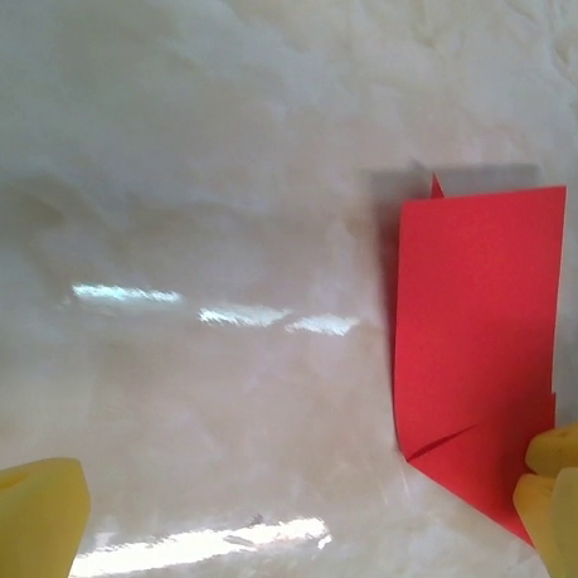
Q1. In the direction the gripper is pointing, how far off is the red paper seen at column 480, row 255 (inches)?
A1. 4.6in

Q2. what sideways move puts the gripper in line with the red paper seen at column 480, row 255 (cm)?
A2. Right 6.3cm

